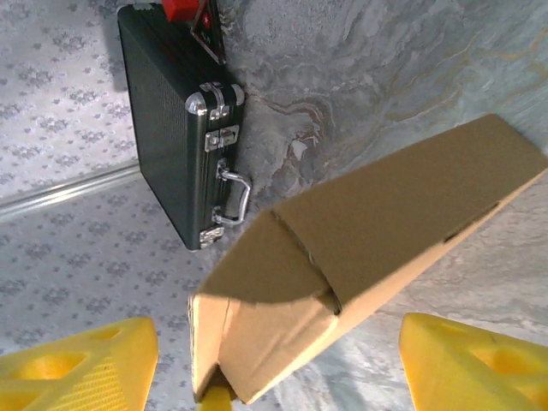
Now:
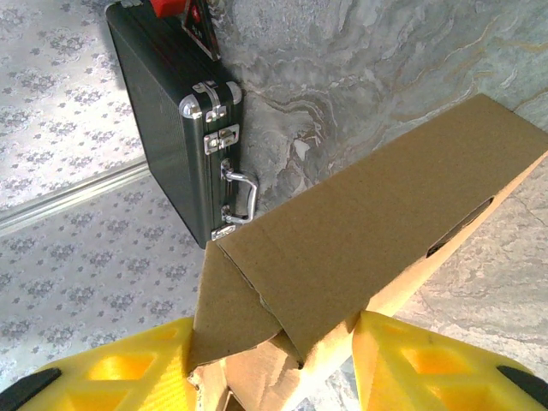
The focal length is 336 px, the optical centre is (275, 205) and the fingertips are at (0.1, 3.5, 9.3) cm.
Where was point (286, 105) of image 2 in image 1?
[287, 108]
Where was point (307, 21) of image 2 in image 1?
[315, 31]
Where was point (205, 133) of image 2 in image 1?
[208, 130]
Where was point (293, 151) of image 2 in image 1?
[290, 152]
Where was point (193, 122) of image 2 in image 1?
[198, 118]
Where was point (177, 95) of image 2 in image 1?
[184, 92]
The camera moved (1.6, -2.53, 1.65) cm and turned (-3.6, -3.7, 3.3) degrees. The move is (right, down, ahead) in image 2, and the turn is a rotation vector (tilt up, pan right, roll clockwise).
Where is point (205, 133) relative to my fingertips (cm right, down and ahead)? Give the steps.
Match in image 1: (208, 130)
Lens distortion: small
Corrected for the turn = (208, 130) rotated by (3.6, 3.7, -3.3) degrees = (225, 112)
Parallax in y = 112 - 133 = -21 px
Pixels from centre = 112 - 205 = -93 px
Depth = (focal length * move down - pixels from centre * move ahead) / parallax = (336 * (-2.53) - (-93) * 1.65) / (-21) = (-850.08 - (-153.45)) / (-21) = -696.63 / (-21) = 33.2 cm
Right of the camera = (x - centre x) * depth / focal length = (205 - 275) * 33.2 / 336 = -6.9 cm
Down from the camera = (y - centre y) * depth / focal length = (133 - 205) * 33.2 / 336 = -7.1 cm
Offset = (right, down, depth) - fingertips = (-6.9, -7.1, 33.2) - (0.1, 3.5, 9.3) = (-7.0, -10.6, 23.9) cm
Between the fingers? no
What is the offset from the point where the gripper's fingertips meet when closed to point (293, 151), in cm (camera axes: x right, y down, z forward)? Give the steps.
Match in image 1: (290, 152)
Lens distortion: small
Corrected for the turn = (290, 152) rotated by (3.6, 3.7, -3.3) degrees = (308, 128)
Parallax in y = 128 - 151 = -23 px
Pixels from centre = 128 - 205 = -77 px
Depth = (focal length * move down - pixels from centre * move ahead) / parallax = (336 * (-2.53) - (-77) * 1.65) / (-23) = (-850.08 - (-127.05)) / (-23) = -723.03 / (-23) = 31.4 cm
Right of the camera = (x - centre x) * depth / focal length = (293 - 275) * 31.4 / 336 = 1.7 cm
Down from the camera = (y - centre y) * depth / focal length = (151 - 205) * 31.4 / 336 = -5.0 cm
Offset = (right, down, depth) - fingertips = (1.7, -5.0, 31.4) - (0.1, 3.5, 9.3) = (1.6, -8.5, 22.1) cm
Between the fingers? no
